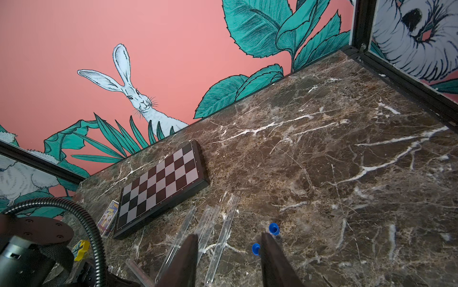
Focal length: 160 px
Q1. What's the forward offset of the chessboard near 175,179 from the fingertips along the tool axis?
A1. About 27.4 centimeters.

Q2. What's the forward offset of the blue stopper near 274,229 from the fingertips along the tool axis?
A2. About 12.4 centimeters.

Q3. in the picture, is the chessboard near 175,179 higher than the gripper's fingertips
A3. Yep.

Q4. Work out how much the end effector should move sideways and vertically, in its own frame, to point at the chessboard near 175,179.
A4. It's 13.6 centimeters left and 16.9 centimeters down.

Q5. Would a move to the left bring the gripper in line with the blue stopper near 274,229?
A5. nope

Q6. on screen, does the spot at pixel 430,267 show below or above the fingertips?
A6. The spot at pixel 430,267 appears below the fingertips in the frame.

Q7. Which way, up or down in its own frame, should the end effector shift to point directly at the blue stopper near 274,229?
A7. Shift down.

